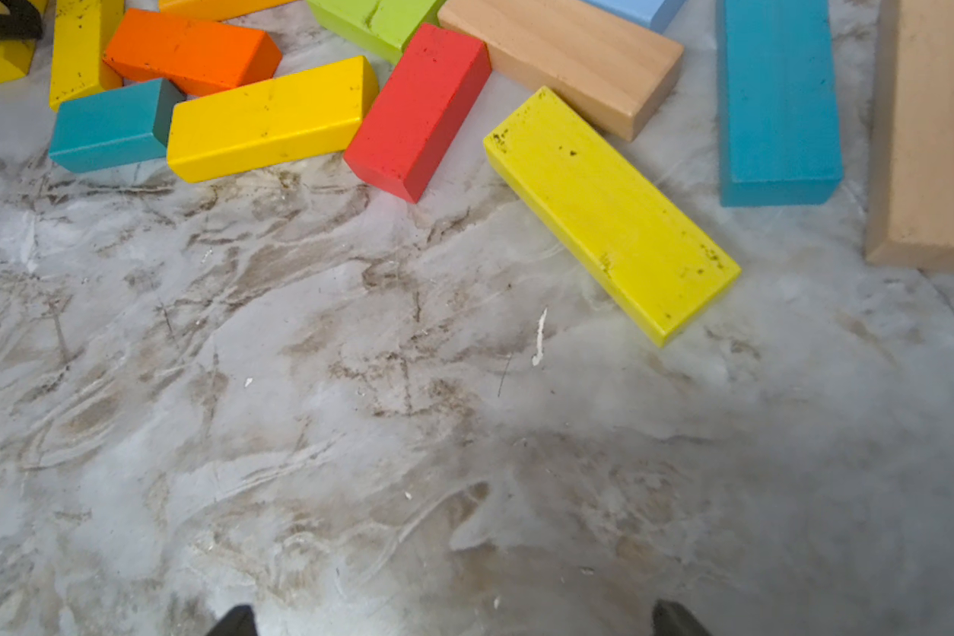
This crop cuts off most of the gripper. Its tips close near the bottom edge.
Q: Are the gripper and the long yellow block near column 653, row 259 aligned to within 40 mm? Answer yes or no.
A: No.
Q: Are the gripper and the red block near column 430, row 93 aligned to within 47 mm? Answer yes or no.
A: No.
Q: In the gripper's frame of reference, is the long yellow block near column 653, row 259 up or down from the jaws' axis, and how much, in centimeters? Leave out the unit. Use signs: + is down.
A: -4
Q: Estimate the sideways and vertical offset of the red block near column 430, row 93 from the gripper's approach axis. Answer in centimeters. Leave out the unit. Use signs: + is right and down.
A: -1, -8
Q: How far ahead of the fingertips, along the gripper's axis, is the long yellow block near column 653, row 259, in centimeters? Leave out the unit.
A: 8
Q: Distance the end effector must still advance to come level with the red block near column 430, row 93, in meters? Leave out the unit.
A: 0.15
